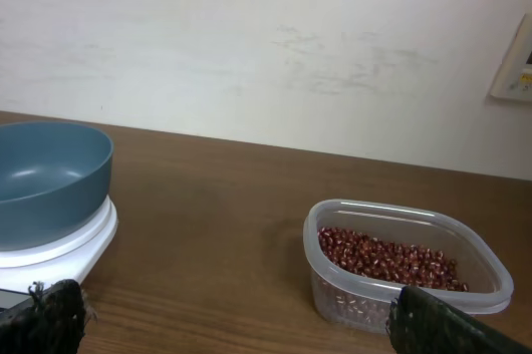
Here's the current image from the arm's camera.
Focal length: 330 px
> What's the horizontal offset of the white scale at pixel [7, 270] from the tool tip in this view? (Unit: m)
left by 0.206
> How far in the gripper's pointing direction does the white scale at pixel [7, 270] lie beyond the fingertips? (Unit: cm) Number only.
15.0
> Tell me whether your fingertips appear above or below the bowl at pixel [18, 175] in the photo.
below
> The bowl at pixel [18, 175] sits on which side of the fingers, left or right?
left
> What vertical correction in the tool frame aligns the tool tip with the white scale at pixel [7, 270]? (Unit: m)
down by 0.118
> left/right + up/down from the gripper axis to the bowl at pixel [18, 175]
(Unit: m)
left by 0.255 / down by 0.077
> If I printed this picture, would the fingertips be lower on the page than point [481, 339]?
no
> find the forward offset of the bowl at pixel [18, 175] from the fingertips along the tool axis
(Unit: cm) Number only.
26.1
